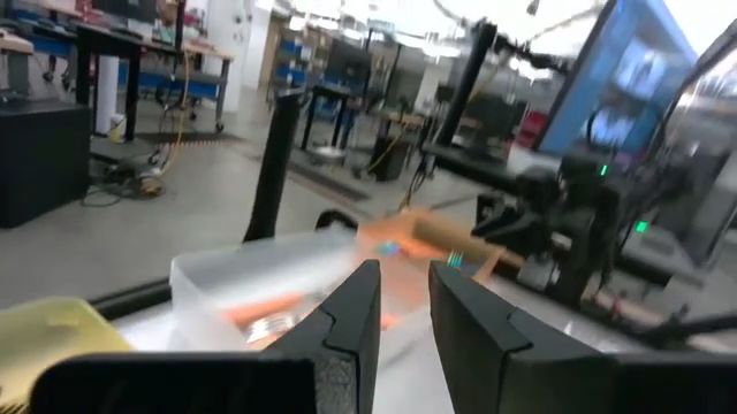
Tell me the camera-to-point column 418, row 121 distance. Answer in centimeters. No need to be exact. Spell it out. Four hundred ninety-six centimetres.
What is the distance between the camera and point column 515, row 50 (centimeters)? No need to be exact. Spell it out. One hundred twelve centimetres.
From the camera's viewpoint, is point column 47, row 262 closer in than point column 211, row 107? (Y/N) Y.
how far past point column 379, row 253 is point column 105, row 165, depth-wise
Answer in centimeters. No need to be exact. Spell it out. Two hundred twenty-three centimetres.
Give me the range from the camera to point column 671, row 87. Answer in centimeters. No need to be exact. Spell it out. One hundred fifteen centimetres.
